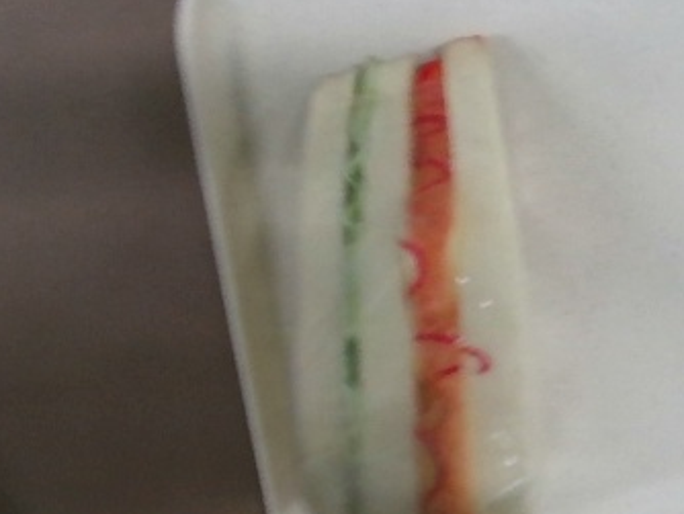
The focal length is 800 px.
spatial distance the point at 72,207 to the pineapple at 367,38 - not in view
